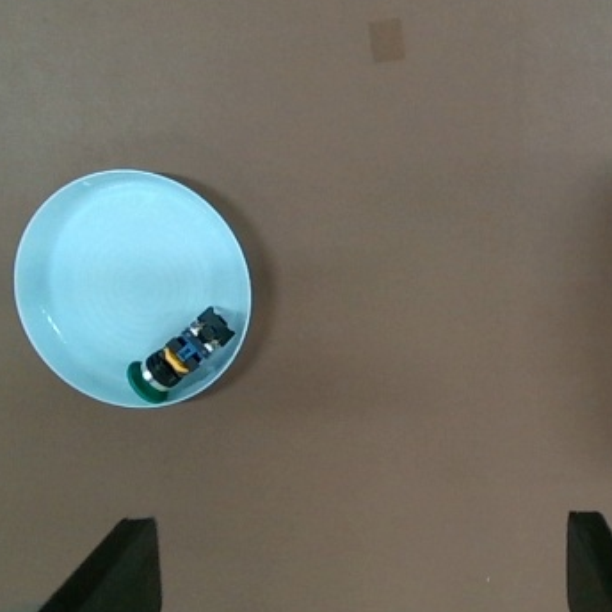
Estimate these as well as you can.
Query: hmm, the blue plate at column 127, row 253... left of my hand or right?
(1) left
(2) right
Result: 1
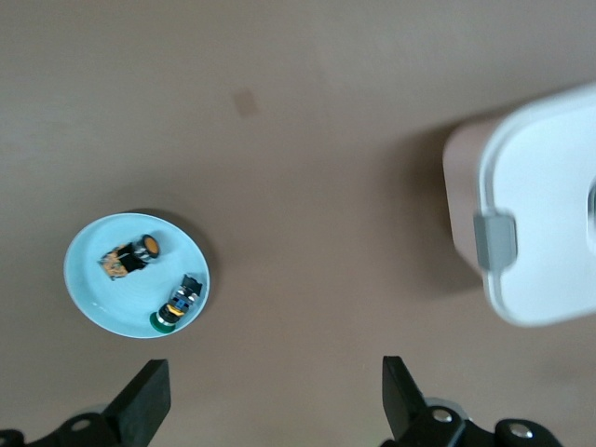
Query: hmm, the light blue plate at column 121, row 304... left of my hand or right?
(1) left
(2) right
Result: 1
